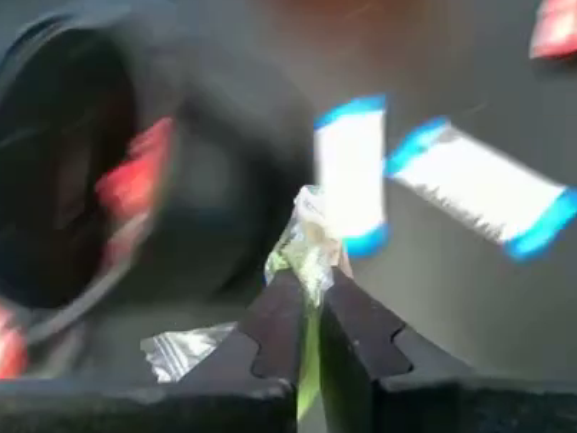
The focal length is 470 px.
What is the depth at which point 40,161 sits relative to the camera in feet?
1.03

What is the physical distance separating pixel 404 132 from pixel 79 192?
0.24m

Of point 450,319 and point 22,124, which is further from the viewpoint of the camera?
point 22,124

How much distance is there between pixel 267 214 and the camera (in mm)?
313

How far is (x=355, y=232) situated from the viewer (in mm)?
281

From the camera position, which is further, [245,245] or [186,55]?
[186,55]

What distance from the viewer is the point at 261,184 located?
31.3 cm

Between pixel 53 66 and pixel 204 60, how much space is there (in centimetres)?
12.6

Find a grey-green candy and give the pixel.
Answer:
[305, 245]

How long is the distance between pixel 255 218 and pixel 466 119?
137mm

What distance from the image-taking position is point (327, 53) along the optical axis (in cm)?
32.0

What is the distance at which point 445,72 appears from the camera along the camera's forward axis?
284mm

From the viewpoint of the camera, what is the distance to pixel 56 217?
0.33 meters

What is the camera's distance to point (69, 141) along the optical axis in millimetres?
322

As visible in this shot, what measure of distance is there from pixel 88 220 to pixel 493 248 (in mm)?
277

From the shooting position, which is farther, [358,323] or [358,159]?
[358,159]

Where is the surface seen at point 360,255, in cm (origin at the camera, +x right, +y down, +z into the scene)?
(4.2, 2.4, 28.3)

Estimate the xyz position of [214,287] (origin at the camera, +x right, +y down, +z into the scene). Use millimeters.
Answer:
(-46, 44, 284)
